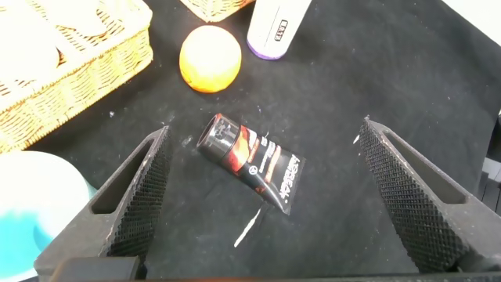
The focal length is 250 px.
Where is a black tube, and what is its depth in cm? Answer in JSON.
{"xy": [264, 165], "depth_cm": 27.8}
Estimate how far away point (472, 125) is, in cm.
44.1
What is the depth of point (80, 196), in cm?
16.7
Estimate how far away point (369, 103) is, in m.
0.396
